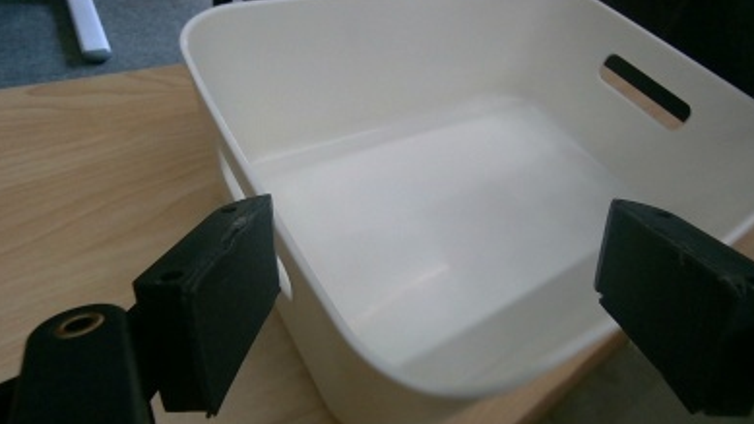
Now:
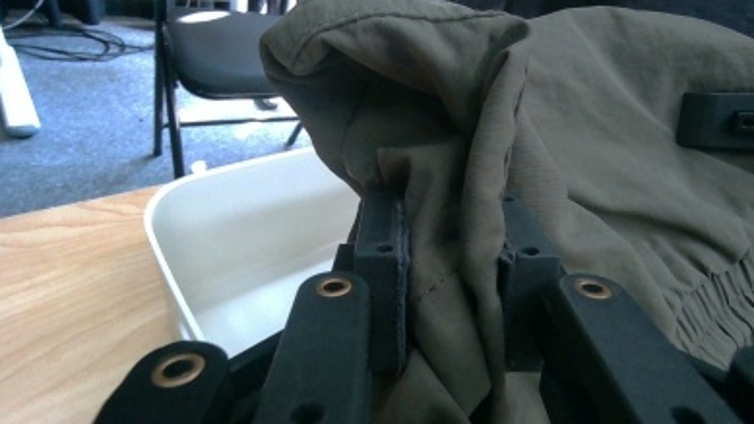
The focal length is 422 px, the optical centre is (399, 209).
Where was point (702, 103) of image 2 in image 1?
out of view
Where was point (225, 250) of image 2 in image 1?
[279, 114]
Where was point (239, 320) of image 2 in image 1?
[294, 195]
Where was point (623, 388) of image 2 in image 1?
on the gripper
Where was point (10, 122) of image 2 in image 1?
[85, 47]
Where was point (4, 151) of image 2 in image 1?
[82, 76]
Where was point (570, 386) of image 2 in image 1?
on the gripper
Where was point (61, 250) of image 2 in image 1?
[109, 115]
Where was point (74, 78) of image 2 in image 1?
[140, 5]
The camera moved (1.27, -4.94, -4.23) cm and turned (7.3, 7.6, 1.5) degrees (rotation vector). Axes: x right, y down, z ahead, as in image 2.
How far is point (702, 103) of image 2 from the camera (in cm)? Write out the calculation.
In image 1: out of view, so can't triangulate
Depth ≈ 18.4 cm
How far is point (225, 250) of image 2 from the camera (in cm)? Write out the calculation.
In image 1: (279, 114)
Lens distortion: small
Corrected for the turn = (279, 114) rotated by (-7.3, -7.6, -1.5) degrees = (217, 170)
Disparity in y = 170 - 250 = -80 px
Pixels from centre = 170 - 209 = -39 px
Depth = (focal length · move down - pixels from centre · move ahead) / disparity = (422 · (-4.94) - (-39) · (-4.23)) / (-80) = (-2084.68 - 164.97) / (-80) = -2249.65 / (-80) = 28.1 cm
